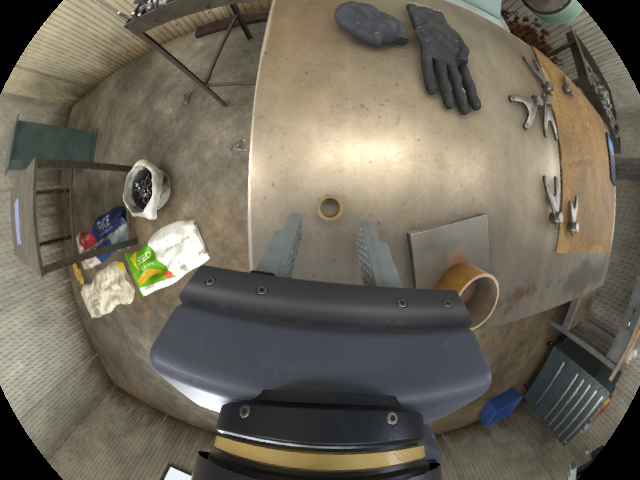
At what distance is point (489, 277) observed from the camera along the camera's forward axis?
16.6 cm

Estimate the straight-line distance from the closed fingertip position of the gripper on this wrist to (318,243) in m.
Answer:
0.06

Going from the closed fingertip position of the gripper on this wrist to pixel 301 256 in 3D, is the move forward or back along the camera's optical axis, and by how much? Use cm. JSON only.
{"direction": "forward", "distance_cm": 5.9}

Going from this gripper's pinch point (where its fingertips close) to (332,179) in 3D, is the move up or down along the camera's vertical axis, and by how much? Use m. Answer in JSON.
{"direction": "up", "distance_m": 0.052}

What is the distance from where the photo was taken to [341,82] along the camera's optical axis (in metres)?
0.19

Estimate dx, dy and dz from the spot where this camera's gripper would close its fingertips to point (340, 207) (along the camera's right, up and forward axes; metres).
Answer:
(0.011, 0.021, 0.029)

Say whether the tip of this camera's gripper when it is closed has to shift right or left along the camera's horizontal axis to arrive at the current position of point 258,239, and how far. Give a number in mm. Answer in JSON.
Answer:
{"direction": "left", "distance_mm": 74}

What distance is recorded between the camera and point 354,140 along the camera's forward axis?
0.653 feet

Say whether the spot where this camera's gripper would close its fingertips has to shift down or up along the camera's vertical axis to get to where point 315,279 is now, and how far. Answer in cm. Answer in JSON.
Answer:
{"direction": "down", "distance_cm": 5.2}

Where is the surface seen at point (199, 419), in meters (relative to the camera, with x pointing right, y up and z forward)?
(-1.087, -1.619, 1.197)

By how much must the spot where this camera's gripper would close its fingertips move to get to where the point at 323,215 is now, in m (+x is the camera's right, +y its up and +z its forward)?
(-0.005, 0.013, 0.030)

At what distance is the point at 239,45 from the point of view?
70.7 cm

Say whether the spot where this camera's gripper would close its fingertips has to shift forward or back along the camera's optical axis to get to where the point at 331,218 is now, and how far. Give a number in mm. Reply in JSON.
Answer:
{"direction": "forward", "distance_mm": 31}

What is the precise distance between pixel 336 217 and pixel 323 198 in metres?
0.02

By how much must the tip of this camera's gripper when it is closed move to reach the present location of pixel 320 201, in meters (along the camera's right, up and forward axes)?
(-0.007, 0.026, 0.028)

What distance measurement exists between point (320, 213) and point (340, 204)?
20 mm

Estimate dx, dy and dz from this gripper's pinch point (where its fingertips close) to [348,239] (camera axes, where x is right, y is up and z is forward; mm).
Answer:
(22, -9, 54)

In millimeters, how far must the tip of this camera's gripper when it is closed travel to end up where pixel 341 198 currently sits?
59

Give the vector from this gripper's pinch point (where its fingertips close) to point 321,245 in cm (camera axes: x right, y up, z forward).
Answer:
(-0.6, -1.5, 5.6)

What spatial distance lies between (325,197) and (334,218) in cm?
2.1
